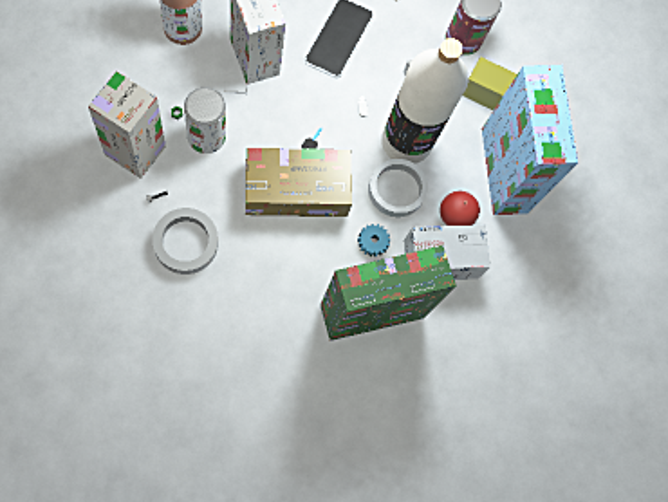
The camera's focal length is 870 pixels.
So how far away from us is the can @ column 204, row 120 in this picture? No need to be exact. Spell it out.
One hundred thirty-five centimetres.

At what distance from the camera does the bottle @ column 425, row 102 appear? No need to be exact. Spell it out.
One hundred twenty-nine centimetres.

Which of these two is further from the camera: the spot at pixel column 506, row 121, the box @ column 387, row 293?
The spot at pixel column 506, row 121.

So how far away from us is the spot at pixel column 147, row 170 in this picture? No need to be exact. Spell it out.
One hundred forty-five centimetres.

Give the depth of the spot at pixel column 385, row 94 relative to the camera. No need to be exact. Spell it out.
One hundred fifty-four centimetres.

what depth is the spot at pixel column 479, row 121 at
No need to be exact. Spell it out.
One hundred fifty-four centimetres.

